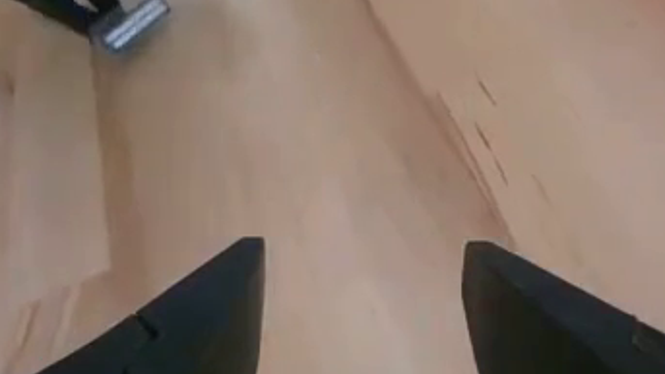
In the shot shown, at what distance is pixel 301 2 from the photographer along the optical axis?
0.972 ft

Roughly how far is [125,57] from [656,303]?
0.839ft

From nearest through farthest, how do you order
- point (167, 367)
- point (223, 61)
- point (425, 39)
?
1. point (167, 367)
2. point (425, 39)
3. point (223, 61)

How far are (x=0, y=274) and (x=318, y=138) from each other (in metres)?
0.142

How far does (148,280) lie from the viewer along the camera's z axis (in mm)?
235

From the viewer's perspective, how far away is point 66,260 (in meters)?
0.251

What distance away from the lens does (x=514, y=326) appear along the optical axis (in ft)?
0.287

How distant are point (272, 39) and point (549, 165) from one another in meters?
0.139

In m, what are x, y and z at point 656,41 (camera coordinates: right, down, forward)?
(0.118, -0.053, 0.229)

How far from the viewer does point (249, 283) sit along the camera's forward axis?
0.288 ft

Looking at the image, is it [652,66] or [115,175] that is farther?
[115,175]

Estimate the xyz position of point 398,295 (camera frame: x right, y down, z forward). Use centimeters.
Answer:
(2.1, 3.5, 20.4)

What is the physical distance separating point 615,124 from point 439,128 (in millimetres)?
60

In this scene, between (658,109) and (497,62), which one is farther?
(497,62)

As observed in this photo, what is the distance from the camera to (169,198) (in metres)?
0.253

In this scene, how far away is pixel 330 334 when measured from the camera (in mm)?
204

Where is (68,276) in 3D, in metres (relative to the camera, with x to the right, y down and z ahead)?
(-0.104, 0.035, 0.246)

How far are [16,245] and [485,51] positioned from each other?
210 millimetres

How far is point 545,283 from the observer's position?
0.292 feet

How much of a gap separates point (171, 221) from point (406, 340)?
0.344ft

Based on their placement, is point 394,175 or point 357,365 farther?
point 394,175

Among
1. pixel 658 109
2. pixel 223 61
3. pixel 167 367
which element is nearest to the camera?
pixel 167 367

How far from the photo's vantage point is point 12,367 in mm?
230
